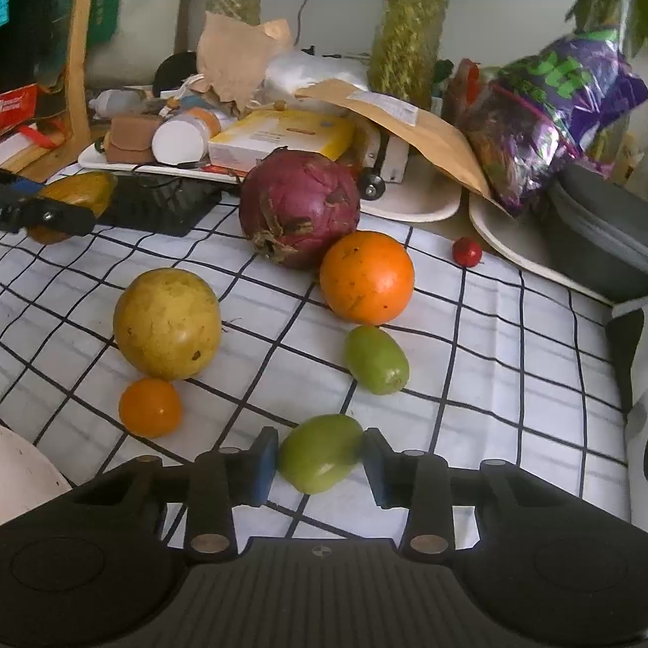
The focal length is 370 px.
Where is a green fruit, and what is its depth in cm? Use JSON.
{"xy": [321, 451], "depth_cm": 14.5}
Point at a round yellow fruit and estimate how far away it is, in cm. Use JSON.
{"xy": [166, 322], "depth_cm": 15.4}
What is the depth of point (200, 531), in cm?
6.0
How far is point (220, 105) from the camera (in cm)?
31.3
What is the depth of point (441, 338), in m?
0.212
